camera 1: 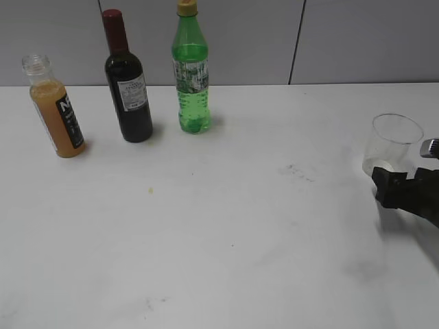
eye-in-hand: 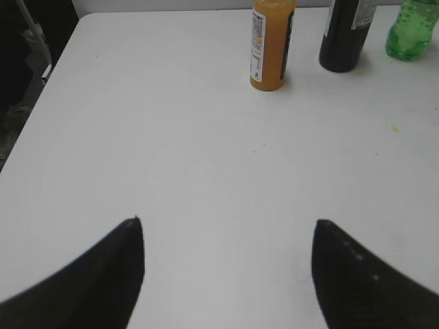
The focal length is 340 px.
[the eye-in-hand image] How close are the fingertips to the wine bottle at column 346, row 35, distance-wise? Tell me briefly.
43.8 cm from the fingertips.
